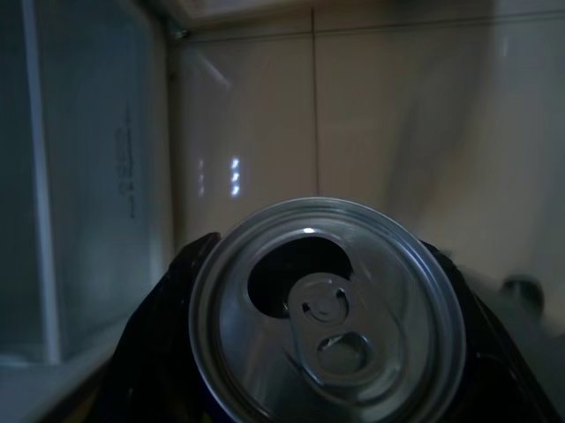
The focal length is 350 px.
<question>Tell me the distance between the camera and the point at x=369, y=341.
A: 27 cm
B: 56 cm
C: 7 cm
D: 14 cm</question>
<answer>C</answer>
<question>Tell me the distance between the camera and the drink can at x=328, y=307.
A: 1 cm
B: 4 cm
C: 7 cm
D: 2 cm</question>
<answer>C</answer>
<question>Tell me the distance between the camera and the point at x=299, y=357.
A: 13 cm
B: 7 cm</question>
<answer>B</answer>
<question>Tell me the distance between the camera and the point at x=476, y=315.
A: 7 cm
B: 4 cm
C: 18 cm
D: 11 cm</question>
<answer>A</answer>
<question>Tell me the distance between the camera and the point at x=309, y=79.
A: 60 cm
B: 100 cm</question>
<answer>A</answer>
